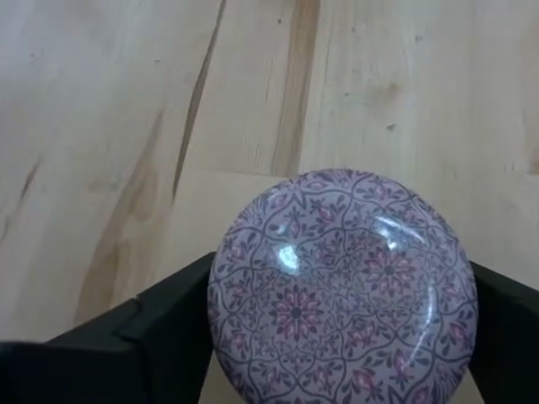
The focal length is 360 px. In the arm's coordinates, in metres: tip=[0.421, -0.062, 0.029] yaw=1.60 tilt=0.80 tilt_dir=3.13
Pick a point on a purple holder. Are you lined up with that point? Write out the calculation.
Purple holder: pixel (344, 293)
Going straight down, the gripper lands at: (334, 268)
Offset right in the image ≈ -0.001 m
Offset up in the image ≈ -0.014 m
Image right, in the arm's axes = (cos(yaw), sin(yaw)) = (cos(1.60), sin(1.60)) = (-0.029, 1.000)
Image up, in the arm's axes = (-sin(yaw), cos(yaw)) = (-1.000, -0.029)
Move = offset right × image right + offset up × image up = -0.001 × (-0.029, 1.000) + (-0.014) × (-1.000, -0.029) = (0.014, -0.001) m
Goal = tip + move = (0.421, -0.062) + (0.014, -0.001) = (0.435, -0.063) m
Length of the move = √(0.014² + (-0.001)²) = 0.014 m
Lined up (within 0.02 m)? 0.014 < 0.02, so yes
